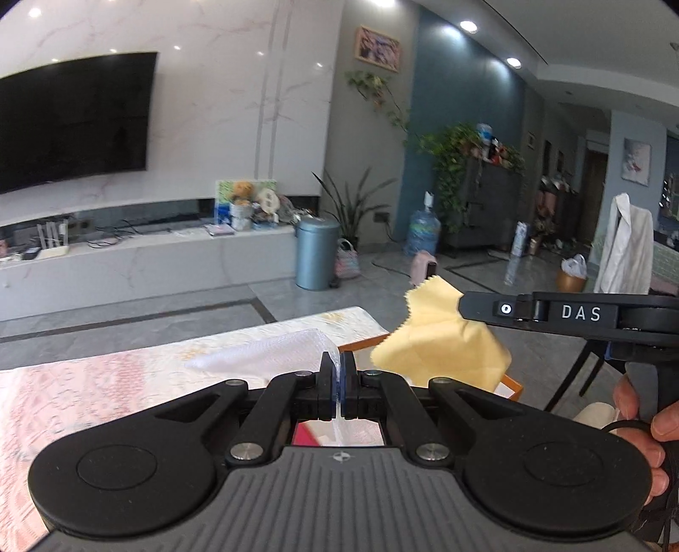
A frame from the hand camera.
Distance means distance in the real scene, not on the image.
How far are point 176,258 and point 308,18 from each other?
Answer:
5.7ft
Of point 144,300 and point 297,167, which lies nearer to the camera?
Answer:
Point 144,300
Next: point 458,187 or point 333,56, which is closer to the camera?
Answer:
Point 333,56
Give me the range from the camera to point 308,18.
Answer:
5.0ft
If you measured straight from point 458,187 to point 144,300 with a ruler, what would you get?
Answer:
8.1ft
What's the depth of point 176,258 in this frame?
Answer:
4.9ft
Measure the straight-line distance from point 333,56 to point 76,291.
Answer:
6.9ft
